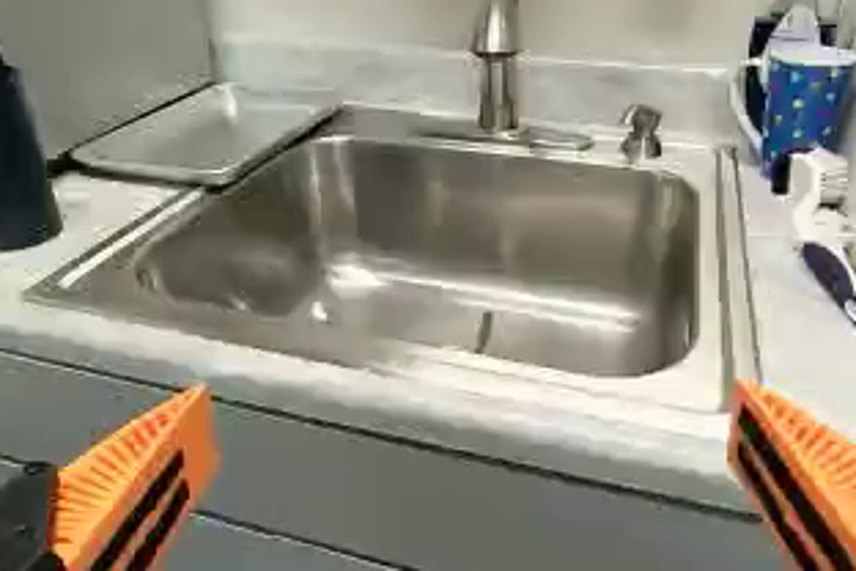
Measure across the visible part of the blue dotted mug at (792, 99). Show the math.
True span: about 13.1 cm
Opposite edges: (779, 160), (805, 42)
Span in pixels = sqrt((805 - 779)^2 + (160 - 42)^2) = 121 px
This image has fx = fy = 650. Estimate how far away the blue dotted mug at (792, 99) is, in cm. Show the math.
Depth = focal length * true span / span in pixels = 650 * 13.1 / 121 = 70.4 cm
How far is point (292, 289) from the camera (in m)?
0.91
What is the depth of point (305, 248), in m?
0.94
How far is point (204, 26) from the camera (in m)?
1.02
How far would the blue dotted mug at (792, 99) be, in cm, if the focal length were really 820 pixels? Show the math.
Depth = focal length * true span / span in pixels = 820 * 13.1 / 121 = 88.8 cm
